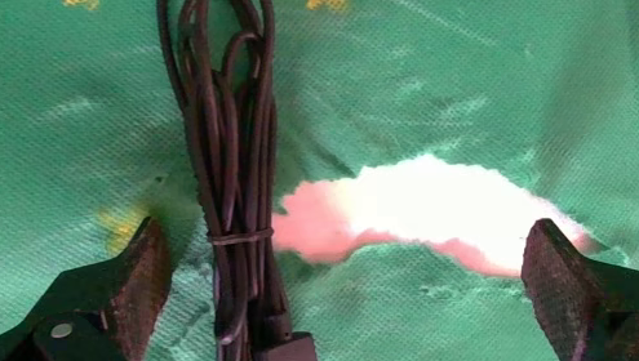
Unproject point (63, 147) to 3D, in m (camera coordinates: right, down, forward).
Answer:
(-0.071, -0.009, 0.154)

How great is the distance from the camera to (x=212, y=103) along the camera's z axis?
0.479ft

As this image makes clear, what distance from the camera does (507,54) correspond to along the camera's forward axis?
0.174 metres

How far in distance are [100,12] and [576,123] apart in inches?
5.72

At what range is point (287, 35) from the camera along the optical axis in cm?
16.3

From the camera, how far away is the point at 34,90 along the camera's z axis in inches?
6.01

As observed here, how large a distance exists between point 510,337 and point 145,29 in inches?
5.62

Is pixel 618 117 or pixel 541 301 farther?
pixel 618 117

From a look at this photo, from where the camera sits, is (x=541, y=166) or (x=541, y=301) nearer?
(x=541, y=301)

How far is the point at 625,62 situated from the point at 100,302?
0.554ft

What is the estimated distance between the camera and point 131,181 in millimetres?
157

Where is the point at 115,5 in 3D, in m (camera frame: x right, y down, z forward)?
(-0.056, -0.048, 0.156)

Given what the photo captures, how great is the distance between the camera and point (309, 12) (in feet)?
0.540

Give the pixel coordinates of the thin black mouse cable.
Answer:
(229, 145)

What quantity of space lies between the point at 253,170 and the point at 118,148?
1.54 inches

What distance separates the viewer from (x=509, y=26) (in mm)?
174

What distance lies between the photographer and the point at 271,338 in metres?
0.151
